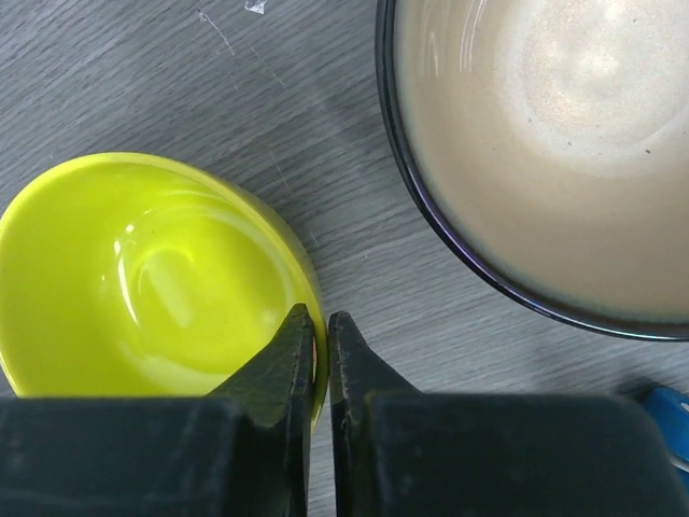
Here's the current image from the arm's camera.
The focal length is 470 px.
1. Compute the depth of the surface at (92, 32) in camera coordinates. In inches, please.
It's about 6.4 in away.
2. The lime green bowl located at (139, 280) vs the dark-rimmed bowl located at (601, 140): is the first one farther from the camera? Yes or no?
Yes
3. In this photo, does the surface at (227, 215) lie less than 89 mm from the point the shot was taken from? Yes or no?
No
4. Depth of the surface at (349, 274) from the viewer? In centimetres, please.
Approximately 17.6 cm.
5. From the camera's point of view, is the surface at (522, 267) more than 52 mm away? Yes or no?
Yes
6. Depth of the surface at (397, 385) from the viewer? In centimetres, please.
Maybe 8.8 cm.
